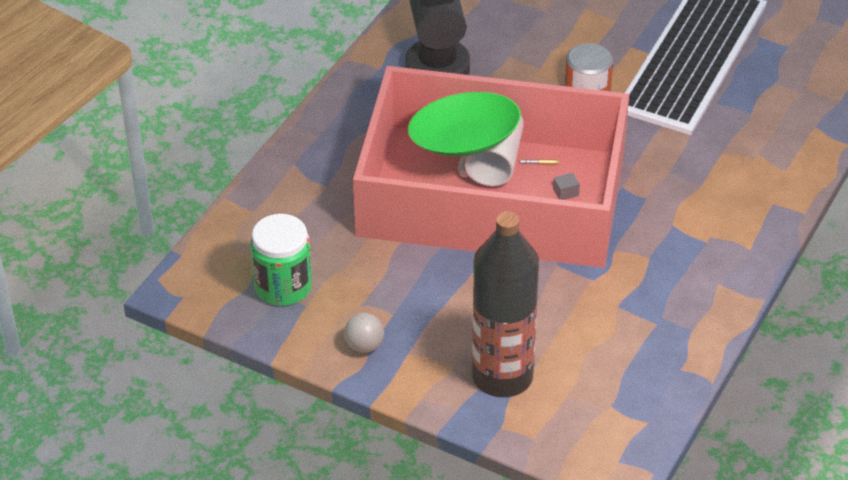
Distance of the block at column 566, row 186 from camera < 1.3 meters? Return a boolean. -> False
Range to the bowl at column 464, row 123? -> About 3.19 meters
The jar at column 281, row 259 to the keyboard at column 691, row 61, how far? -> About 0.83 meters
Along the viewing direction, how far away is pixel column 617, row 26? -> About 3.49 meters
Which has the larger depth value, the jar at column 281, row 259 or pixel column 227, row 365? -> Pixel column 227, row 365
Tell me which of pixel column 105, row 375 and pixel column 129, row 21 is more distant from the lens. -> Pixel column 129, row 21
